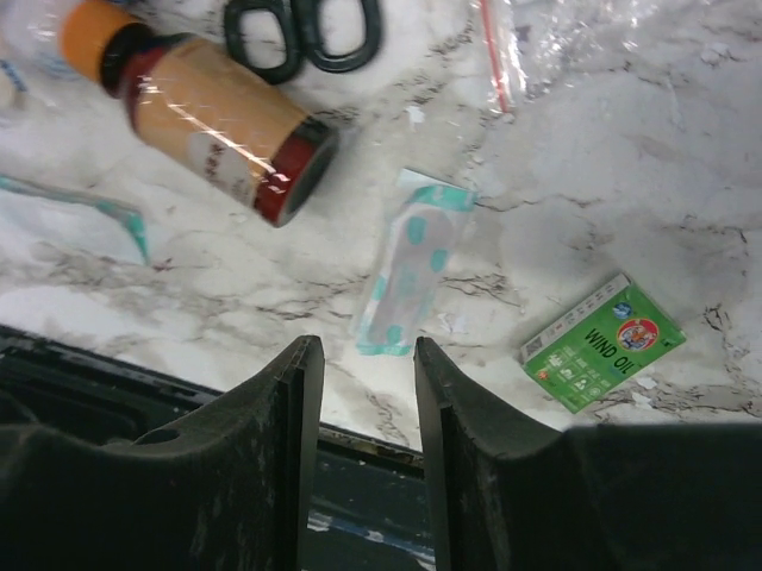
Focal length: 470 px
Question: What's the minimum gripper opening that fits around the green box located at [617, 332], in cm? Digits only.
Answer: 3.6

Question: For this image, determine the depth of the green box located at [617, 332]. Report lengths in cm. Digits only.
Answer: 18.3

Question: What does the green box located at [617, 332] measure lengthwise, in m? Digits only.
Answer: 0.055

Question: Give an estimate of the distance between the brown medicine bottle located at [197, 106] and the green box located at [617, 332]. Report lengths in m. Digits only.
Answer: 0.176

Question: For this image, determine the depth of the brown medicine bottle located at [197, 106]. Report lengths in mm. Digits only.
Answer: 157

